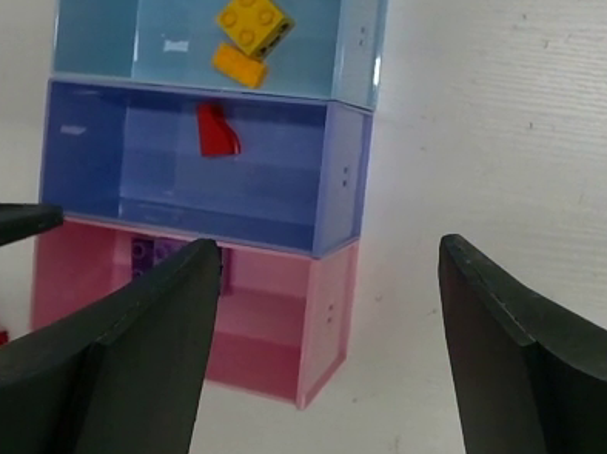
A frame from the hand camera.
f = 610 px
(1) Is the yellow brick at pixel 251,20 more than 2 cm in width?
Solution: Yes.
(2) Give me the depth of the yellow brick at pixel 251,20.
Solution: About 347 mm.
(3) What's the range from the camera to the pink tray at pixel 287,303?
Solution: About 366 mm.
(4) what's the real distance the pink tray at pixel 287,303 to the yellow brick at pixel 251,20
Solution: About 168 mm.
